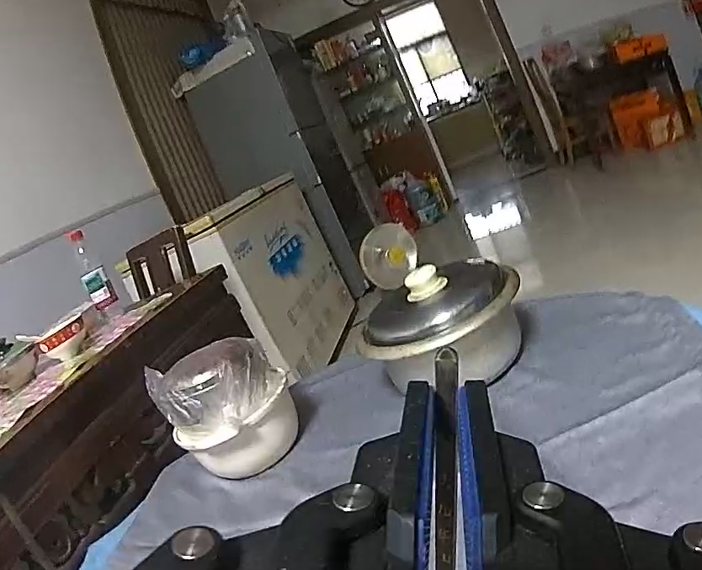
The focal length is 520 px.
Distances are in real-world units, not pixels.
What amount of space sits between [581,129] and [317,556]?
461.4 centimetres

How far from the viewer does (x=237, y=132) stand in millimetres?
3057

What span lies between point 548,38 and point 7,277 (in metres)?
4.409

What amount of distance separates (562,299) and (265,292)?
1530 mm

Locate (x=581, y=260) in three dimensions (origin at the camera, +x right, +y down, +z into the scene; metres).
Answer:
(1.085, -0.110, 2.280)

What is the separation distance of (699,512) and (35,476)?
74.0 centimetres

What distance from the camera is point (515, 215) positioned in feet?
11.332

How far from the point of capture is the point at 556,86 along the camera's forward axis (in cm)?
390.4

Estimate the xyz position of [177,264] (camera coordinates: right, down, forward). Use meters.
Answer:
(-0.560, -0.059, 1.596)

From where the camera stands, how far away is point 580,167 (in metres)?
3.890

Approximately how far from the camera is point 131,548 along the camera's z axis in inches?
22.81

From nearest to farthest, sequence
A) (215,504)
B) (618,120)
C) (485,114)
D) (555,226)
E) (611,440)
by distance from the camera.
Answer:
1. (611,440)
2. (215,504)
3. (555,226)
4. (618,120)
5. (485,114)

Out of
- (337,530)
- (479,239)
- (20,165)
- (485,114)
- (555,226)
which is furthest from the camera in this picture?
(485,114)

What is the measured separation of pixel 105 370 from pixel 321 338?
167.9 centimetres

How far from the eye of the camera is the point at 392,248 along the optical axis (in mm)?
2817

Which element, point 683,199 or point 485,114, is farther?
point 485,114

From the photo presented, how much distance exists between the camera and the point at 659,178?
2.792 m

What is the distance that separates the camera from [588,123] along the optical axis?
388.0cm

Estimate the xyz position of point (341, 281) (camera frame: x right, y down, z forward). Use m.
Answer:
(-0.055, -0.018, 2.960)

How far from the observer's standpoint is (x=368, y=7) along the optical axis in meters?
4.260

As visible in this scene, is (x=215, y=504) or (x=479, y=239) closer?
(x=215, y=504)

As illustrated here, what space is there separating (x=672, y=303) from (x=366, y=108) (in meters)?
4.497
